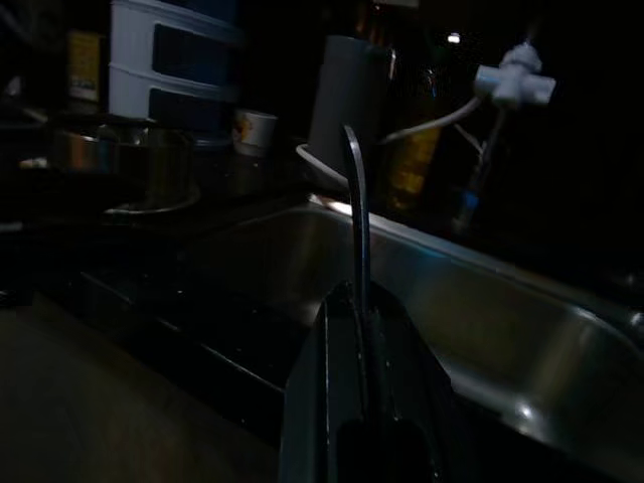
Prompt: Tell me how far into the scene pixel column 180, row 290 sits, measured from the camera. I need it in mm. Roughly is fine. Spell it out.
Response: two hundred ninety-five millimetres

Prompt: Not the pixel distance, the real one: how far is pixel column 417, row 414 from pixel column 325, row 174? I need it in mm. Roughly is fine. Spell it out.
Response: five hundred ninety millimetres

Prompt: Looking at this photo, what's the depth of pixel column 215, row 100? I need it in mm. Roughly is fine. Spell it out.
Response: seven hundred millimetres

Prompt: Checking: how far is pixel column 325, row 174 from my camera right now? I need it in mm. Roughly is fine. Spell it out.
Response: six hundred forty-four millimetres

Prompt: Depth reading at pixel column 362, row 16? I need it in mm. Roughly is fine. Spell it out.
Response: six hundred eighty-two millimetres

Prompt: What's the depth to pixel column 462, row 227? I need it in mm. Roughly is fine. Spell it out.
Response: six hundred twenty-two millimetres

